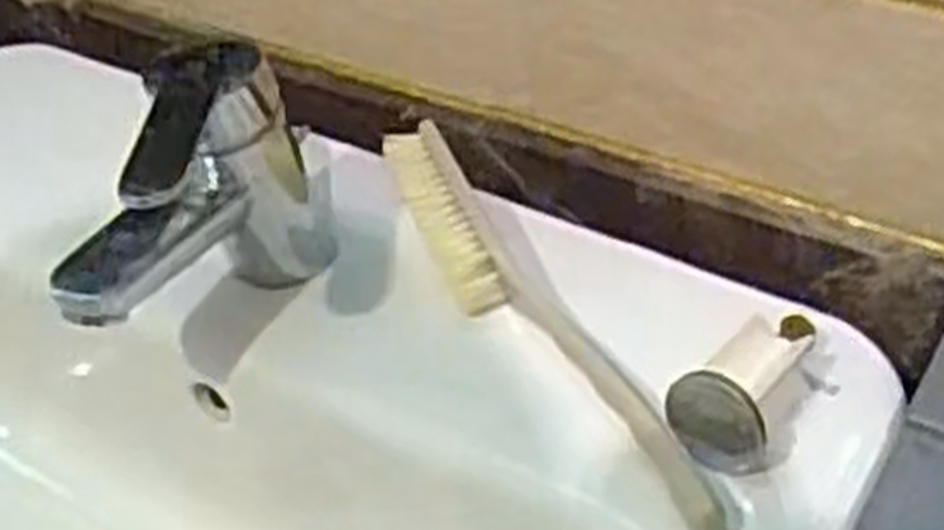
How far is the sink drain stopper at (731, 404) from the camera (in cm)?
50.7
